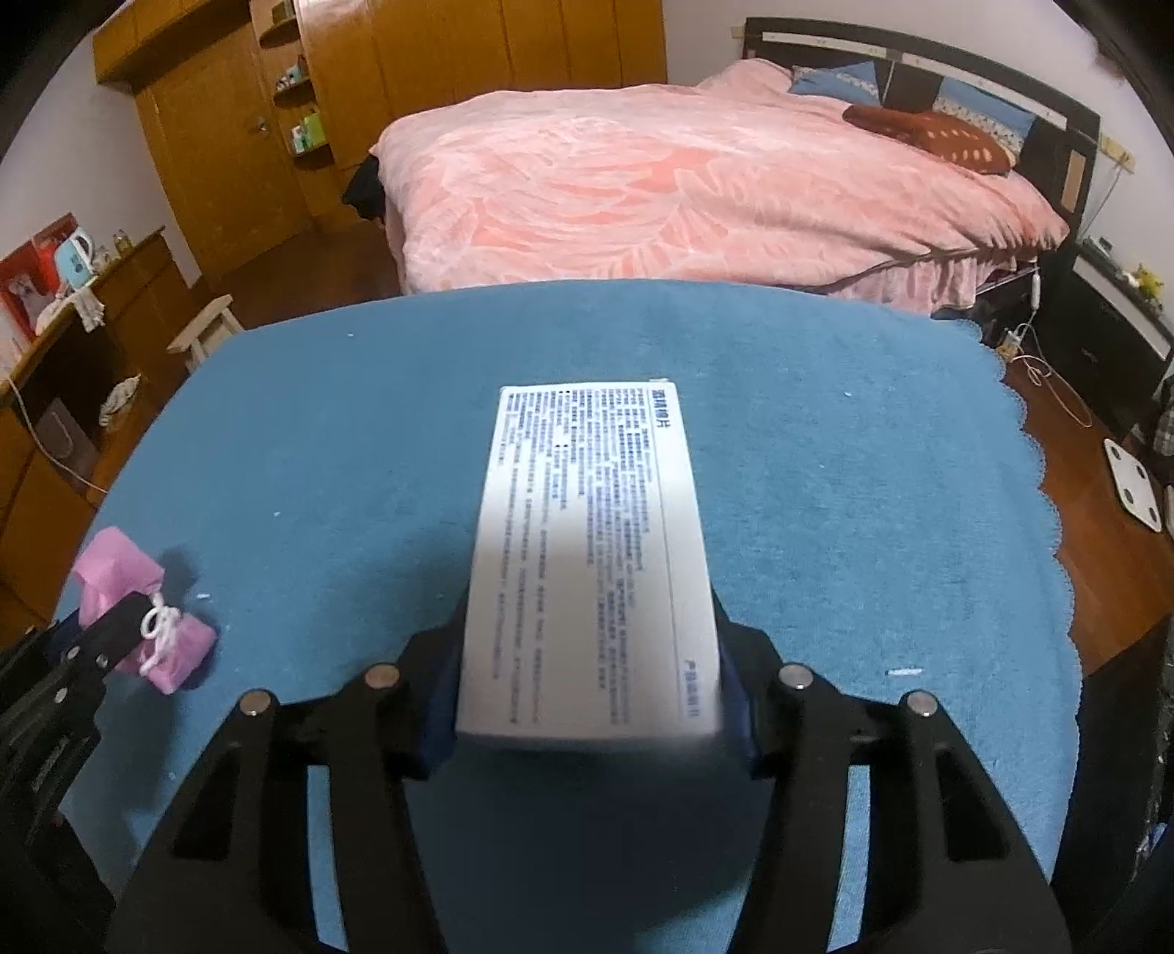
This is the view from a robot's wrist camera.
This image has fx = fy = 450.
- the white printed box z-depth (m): 0.102
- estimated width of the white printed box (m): 0.054
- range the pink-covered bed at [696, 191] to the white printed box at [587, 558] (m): 0.424
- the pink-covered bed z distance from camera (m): 0.373
